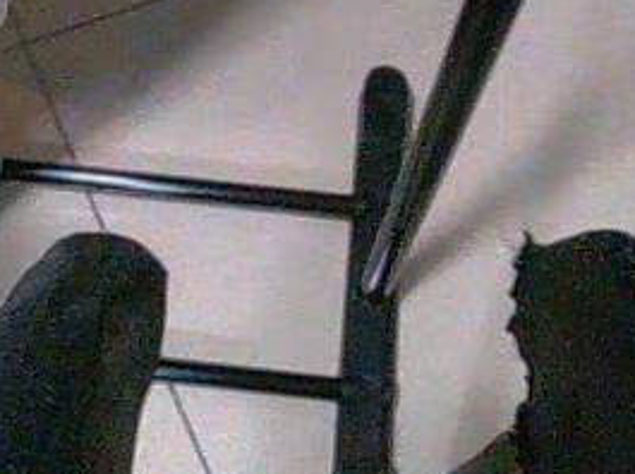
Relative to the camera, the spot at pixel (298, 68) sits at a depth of 0.808 metres.
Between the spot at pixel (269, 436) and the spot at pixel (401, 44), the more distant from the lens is the spot at pixel (401, 44).
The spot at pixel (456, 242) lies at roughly 0.754 metres from the camera.
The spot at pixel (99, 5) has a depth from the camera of 0.815 metres.
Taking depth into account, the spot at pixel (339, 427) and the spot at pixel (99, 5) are 0.409 metres apart.
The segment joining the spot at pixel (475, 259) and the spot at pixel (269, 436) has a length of 0.207 metres.
